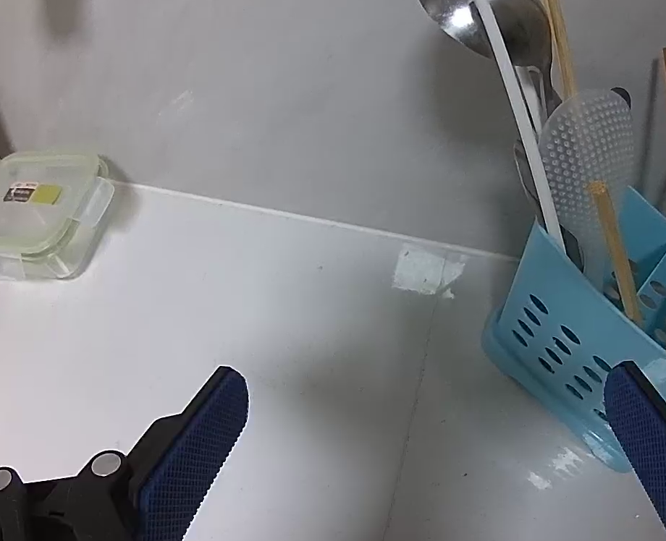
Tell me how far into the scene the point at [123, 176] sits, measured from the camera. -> About 0.426 m.
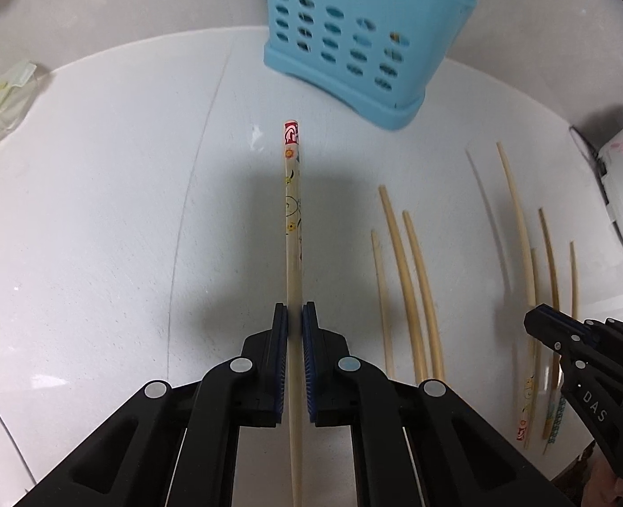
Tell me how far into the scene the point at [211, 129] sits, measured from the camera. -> About 0.193 m.
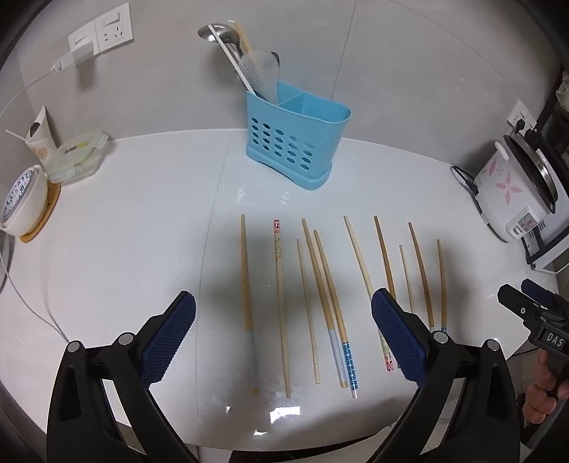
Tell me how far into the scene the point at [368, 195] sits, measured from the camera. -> About 0.372 m.
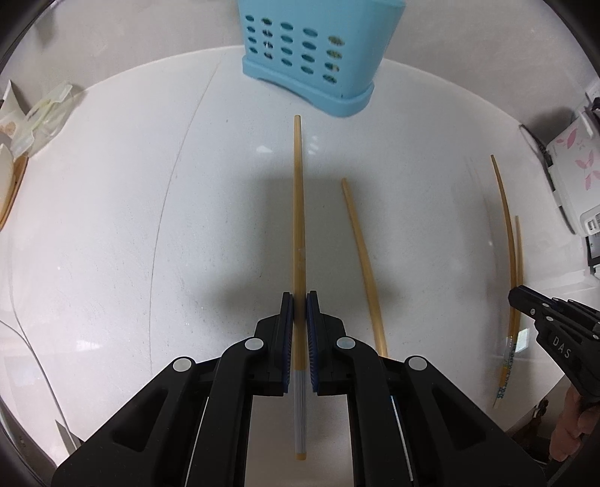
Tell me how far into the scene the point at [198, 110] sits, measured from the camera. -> About 0.202 m.
